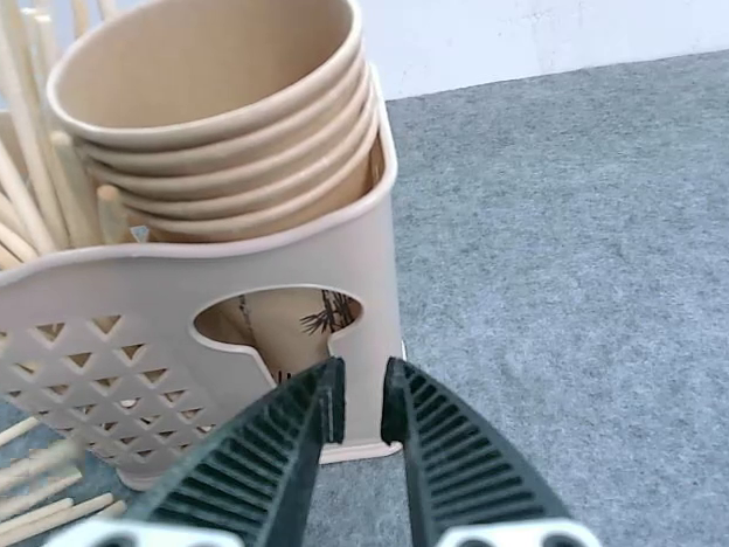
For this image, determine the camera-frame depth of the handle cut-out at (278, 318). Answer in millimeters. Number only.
161

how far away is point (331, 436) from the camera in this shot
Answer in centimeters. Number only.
12.4

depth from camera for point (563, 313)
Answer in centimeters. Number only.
29.0

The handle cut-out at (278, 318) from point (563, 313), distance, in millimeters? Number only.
188

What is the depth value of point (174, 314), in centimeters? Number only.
14.9

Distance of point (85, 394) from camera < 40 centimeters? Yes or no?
yes

